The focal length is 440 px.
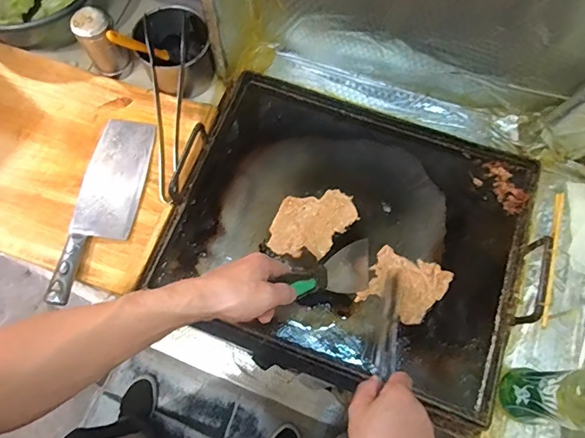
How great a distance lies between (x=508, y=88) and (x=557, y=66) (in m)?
0.073

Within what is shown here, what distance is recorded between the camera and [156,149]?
64.8cm

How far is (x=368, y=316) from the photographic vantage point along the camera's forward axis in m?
0.611

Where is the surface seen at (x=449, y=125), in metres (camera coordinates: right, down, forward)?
(0.252, -0.151, 0.709)

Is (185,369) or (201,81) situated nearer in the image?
(201,81)

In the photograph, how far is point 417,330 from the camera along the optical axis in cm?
61.2

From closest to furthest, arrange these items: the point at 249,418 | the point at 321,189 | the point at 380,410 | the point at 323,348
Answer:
the point at 380,410, the point at 323,348, the point at 321,189, the point at 249,418

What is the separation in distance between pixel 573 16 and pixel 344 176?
13.49 inches

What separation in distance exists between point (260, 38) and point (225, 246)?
1.198 feet

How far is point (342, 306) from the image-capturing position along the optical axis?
61.7cm

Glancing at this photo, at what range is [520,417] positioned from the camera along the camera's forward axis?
1.813 feet

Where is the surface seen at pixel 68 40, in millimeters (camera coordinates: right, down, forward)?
(-373, -297, 713)

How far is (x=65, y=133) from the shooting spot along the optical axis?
0.660 m

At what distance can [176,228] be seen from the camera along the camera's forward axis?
0.630 m

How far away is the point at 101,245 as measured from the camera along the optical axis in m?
0.602

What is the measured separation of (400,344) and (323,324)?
0.106m

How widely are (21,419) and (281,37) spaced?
0.629 m

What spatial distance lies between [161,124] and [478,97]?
0.497m

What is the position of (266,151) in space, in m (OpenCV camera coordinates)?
(-0.042, -0.106, 0.684)

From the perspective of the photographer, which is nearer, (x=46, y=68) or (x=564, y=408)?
(x=564, y=408)

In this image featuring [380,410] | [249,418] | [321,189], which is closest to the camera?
[380,410]

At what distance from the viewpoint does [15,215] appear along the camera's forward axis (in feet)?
2.018
